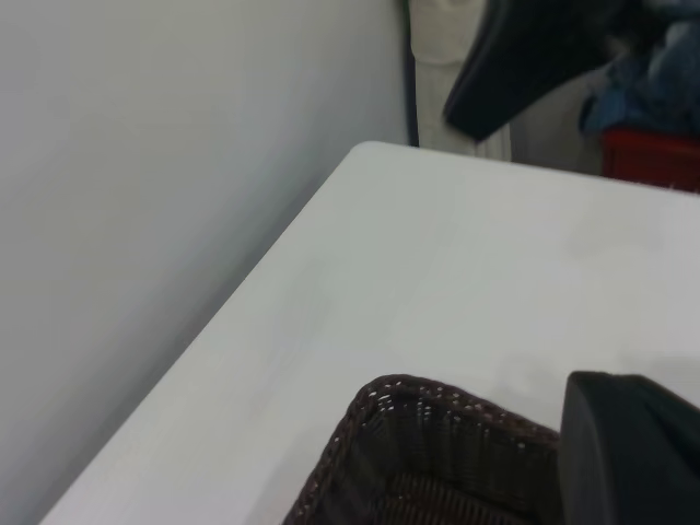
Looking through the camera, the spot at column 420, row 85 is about one thousand three hundred forty-two millimetres away.
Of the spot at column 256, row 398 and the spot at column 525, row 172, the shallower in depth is the spot at column 256, row 398.
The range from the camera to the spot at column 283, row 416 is six hundred ninety-five millimetres.
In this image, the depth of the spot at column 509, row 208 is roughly eight hundred sixty-six millimetres.
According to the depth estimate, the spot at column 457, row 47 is one thousand two hundred forty-six millimetres from the camera.
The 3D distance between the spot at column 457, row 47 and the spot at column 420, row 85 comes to one hundred twenty-one millimetres.
